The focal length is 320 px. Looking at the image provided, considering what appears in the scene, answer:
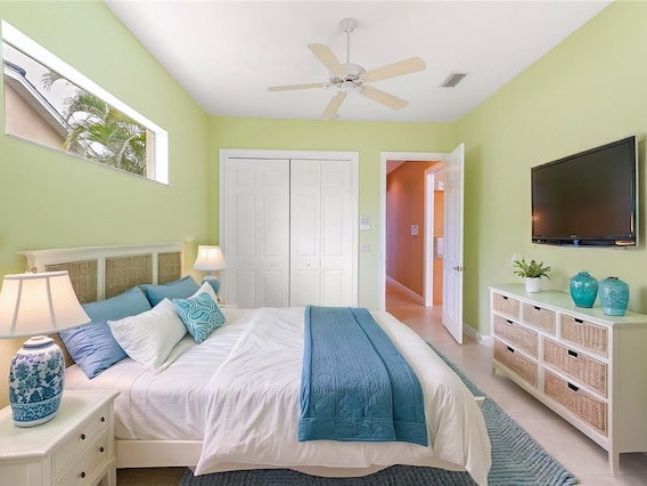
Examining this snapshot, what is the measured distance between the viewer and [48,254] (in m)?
1.66

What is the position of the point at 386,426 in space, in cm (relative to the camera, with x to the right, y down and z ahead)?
(28, 82, 144)

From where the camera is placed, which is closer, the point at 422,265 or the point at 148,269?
the point at 148,269

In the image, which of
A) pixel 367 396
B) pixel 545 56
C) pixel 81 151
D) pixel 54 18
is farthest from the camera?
pixel 545 56

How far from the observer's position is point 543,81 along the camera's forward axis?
2.69 meters

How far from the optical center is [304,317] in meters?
2.60

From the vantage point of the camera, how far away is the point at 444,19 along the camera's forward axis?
87.7 inches

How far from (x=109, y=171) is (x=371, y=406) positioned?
7.23 feet

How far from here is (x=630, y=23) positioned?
1.94m

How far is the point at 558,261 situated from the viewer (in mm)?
2564

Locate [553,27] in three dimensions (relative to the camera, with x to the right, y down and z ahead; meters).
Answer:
(1.67, -1.56, 2.31)

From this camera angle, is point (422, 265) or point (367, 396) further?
point (422, 265)

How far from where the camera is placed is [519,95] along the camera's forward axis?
3.01 meters

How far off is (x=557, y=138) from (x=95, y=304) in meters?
3.46

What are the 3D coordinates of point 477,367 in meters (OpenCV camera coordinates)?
(1.48, 1.20, 3.07)

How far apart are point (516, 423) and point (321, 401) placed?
61.9 inches

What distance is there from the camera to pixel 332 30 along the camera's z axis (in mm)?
2355

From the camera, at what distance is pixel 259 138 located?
13.8 ft

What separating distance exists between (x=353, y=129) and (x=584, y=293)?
3.15 metres

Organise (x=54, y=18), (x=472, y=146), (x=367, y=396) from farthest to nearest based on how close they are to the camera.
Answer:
(x=472, y=146) → (x=54, y=18) → (x=367, y=396)

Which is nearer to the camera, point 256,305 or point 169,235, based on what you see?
point 169,235

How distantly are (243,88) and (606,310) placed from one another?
11.5ft

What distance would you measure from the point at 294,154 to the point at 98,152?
7.65 feet
